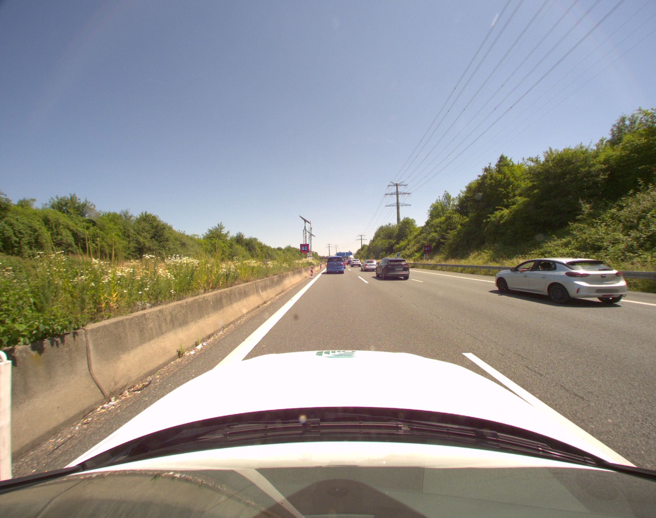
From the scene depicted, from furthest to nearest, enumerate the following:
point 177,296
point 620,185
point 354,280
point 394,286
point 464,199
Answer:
point 464,199
point 620,185
point 354,280
point 394,286
point 177,296

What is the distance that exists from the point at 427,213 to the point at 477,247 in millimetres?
28188

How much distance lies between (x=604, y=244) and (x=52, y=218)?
153ft

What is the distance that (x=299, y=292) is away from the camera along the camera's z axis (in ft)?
37.7

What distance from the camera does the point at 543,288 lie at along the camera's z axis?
27.3 ft

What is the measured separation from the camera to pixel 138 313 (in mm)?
3496

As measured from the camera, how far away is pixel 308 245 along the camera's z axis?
1255 inches

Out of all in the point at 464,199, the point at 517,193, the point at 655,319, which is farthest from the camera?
the point at 464,199

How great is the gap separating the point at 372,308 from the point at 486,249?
26336 millimetres

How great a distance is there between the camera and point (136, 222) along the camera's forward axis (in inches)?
1402

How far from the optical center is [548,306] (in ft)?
23.7

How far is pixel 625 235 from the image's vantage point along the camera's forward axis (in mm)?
14988

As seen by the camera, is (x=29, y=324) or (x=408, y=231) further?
(x=408, y=231)

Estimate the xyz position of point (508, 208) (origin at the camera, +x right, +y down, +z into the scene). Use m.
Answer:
(21.16, -5.77, 29.46)

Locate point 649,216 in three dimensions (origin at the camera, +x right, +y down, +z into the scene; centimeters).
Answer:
(1751, -227, 1356)

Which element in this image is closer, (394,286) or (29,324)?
(29,324)

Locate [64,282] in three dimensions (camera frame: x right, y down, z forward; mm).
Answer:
(-3219, 295, 2952)

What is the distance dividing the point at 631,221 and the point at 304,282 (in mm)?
21009

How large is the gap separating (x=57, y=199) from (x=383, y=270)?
37.7 metres

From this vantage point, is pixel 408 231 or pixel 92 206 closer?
pixel 92 206

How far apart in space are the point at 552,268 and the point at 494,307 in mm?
3295

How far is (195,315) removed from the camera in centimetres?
469

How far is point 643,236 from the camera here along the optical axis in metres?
13.1
